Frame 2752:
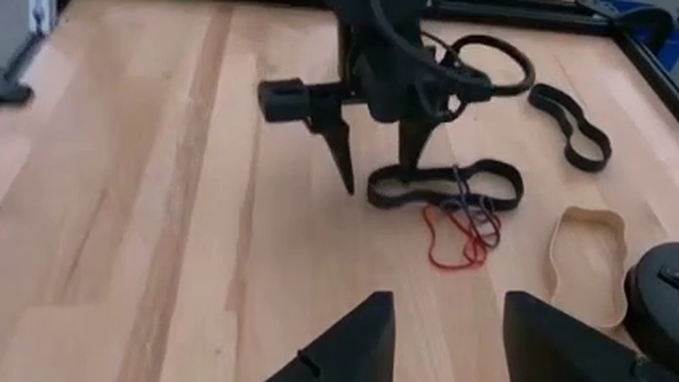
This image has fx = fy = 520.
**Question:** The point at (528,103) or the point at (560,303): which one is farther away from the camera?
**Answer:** The point at (528,103)

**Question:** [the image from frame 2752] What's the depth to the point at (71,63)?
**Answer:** 0.562m

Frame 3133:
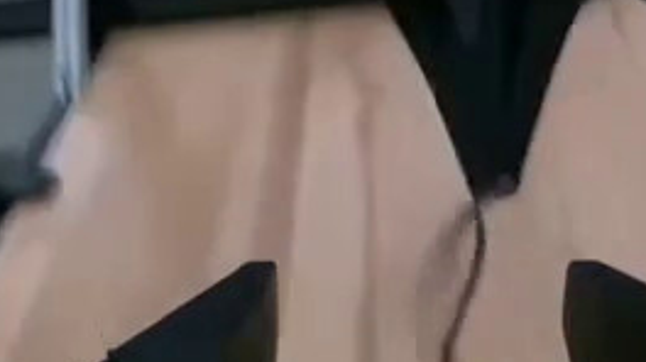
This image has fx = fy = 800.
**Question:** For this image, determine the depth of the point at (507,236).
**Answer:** 0.425m

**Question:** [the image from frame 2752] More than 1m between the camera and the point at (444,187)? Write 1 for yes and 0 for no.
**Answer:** 0

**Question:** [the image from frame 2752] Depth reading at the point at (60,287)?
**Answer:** 0.369m

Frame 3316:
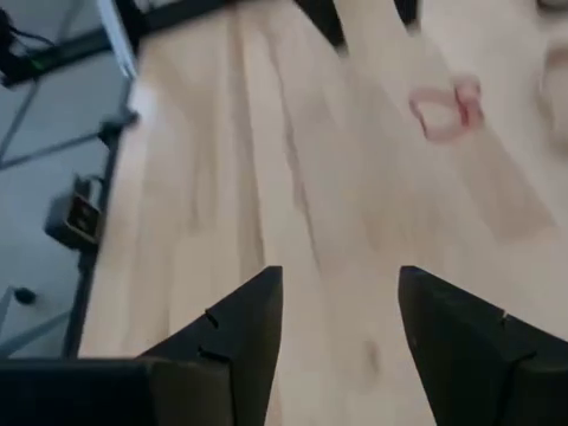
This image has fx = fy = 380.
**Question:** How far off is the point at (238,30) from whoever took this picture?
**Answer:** 0.601m

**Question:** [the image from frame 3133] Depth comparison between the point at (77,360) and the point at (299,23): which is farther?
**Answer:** The point at (299,23)

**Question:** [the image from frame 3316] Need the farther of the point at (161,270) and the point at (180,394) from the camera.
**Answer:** The point at (161,270)

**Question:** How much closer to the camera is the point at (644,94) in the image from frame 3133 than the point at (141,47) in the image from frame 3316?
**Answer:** 0.154m

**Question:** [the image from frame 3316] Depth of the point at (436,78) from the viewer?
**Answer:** 0.409m

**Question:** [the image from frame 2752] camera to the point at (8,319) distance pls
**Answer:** 0.349m

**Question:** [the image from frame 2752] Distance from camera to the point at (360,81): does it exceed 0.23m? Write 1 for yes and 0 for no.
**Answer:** 1

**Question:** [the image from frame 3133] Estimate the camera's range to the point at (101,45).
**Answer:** 0.684m

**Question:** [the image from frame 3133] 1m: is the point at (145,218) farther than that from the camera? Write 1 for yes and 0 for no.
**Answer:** 0

